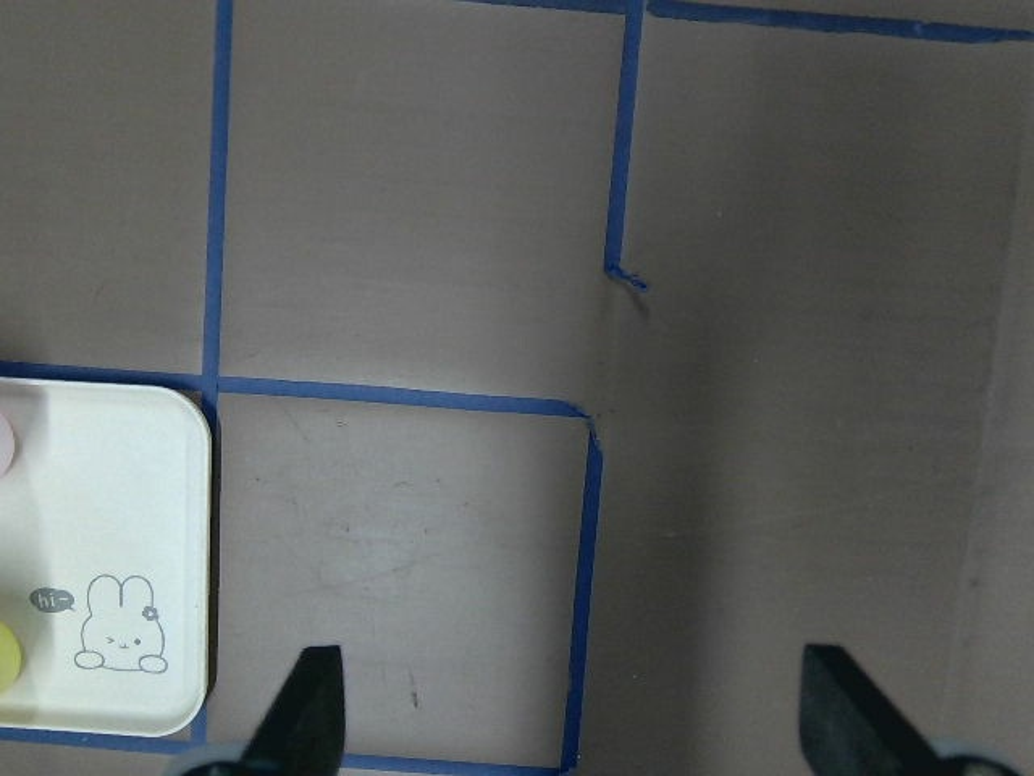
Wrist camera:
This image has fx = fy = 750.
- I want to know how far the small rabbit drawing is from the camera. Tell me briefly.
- The small rabbit drawing sits about 47.8 centimeters away.
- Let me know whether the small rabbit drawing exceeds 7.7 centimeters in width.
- no
